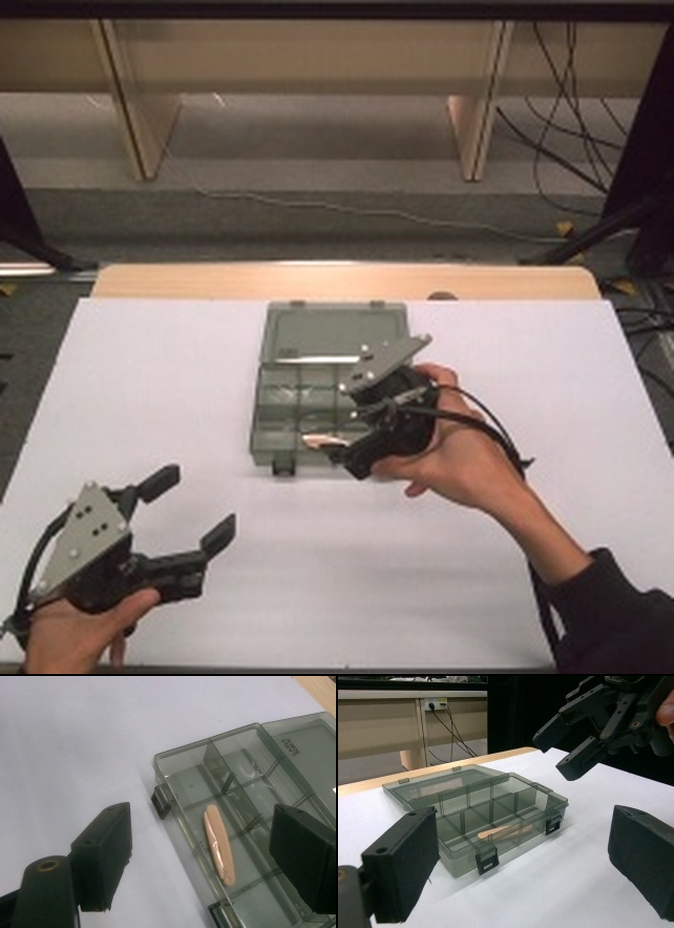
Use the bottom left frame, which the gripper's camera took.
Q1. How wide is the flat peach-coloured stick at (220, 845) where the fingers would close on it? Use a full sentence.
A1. To grasp the flat peach-coloured stick at (220, 845), the gripper must open about 2.0 centimetres.

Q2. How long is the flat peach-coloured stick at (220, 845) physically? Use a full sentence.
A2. The actual length of the flat peach-coloured stick at (220, 845) is close to 8.0 centimetres.

